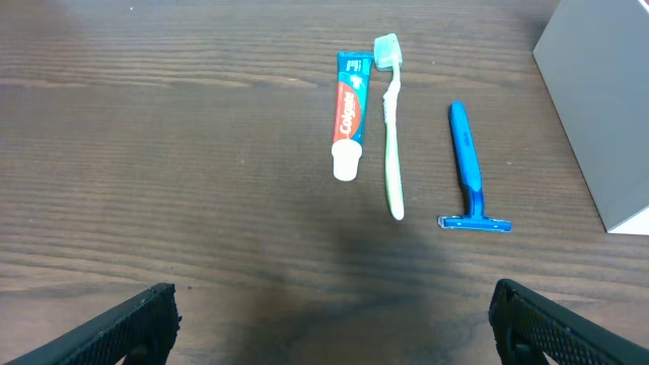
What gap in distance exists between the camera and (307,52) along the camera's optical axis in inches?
12.82

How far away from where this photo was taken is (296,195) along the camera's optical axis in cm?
23.4

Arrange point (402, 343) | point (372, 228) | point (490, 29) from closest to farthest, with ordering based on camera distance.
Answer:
point (402, 343), point (372, 228), point (490, 29)

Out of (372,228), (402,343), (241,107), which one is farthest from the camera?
(241,107)

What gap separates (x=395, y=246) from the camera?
21.0 cm

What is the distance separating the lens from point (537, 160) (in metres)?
0.24

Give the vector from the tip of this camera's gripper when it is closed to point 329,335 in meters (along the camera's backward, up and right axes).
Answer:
(-0.088, -0.051, 0.002)

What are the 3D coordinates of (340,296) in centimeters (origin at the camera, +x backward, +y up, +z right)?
(-19.4, -6.7, 0.8)

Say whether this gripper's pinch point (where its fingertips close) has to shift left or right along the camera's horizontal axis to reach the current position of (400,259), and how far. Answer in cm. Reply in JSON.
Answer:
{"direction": "right", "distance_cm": 4.7}

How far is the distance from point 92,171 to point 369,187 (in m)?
0.21

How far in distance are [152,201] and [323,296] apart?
14.1 cm

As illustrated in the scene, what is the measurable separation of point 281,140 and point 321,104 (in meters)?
0.05

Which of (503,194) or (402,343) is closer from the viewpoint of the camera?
(402,343)

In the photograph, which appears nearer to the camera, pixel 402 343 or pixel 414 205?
pixel 402 343

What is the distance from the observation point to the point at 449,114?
0.889ft

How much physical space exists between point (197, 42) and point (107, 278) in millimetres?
249

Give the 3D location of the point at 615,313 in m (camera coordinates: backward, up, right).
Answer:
(-0.183, -0.073, 0.161)

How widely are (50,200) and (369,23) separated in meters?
0.33

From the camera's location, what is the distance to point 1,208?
9.37 inches

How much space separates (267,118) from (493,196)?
185mm

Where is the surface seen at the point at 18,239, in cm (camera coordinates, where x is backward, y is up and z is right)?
(-22.3, -3.9, -21.1)

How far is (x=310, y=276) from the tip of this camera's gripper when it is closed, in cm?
10.9

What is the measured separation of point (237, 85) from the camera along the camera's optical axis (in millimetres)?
302

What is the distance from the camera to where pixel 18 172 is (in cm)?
25.6

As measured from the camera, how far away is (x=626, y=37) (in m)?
0.20

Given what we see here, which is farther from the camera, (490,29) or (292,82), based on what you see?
(490,29)

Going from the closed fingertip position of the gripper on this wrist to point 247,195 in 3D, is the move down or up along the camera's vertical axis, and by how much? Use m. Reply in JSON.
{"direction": "up", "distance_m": 0.025}
